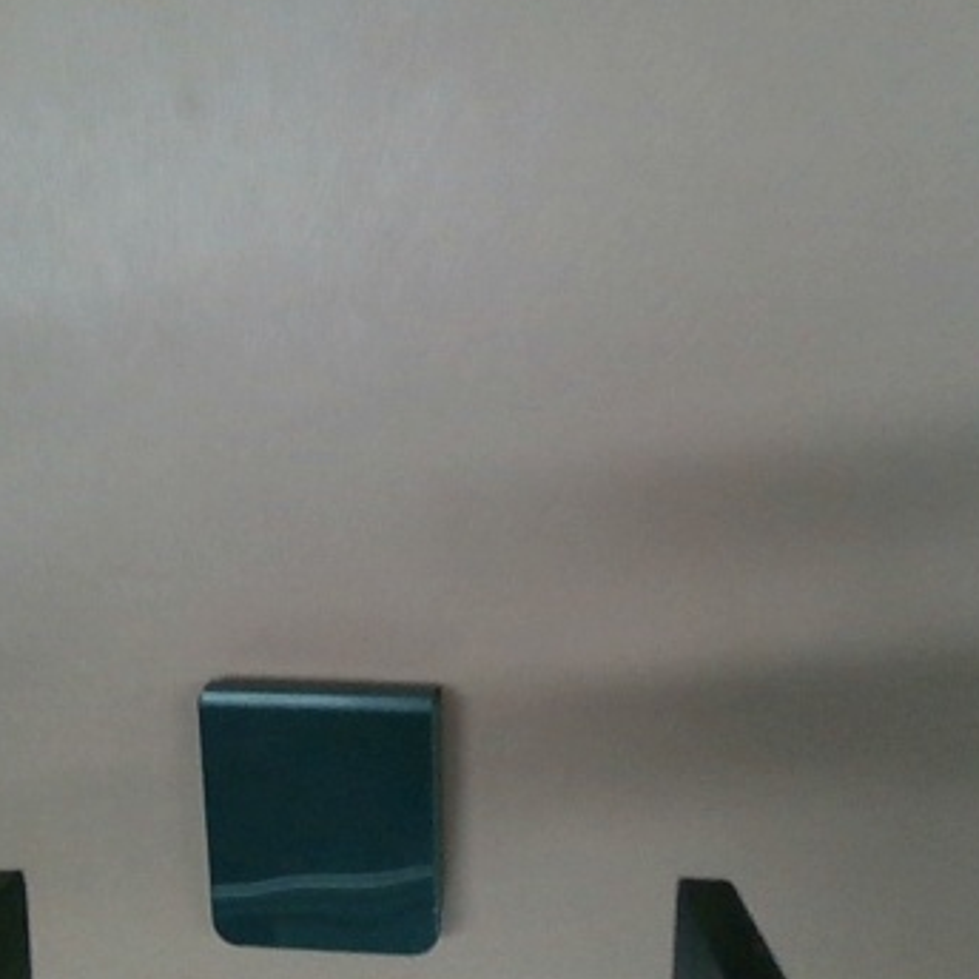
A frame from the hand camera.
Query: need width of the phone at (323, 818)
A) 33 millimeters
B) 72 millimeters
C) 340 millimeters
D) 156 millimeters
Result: B
